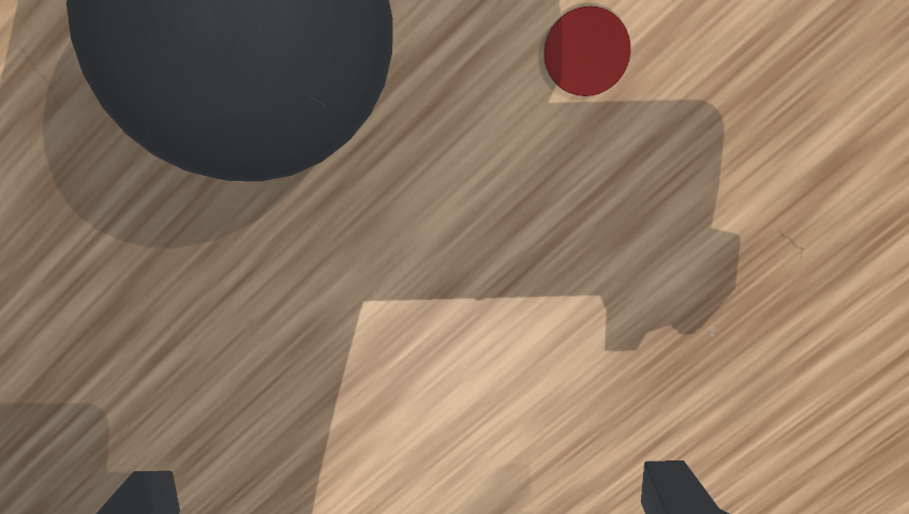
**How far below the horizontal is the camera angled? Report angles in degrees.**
73

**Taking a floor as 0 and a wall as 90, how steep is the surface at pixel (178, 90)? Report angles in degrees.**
23

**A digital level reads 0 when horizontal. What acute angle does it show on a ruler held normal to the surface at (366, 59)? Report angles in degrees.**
27

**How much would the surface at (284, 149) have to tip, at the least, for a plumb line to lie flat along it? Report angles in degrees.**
39

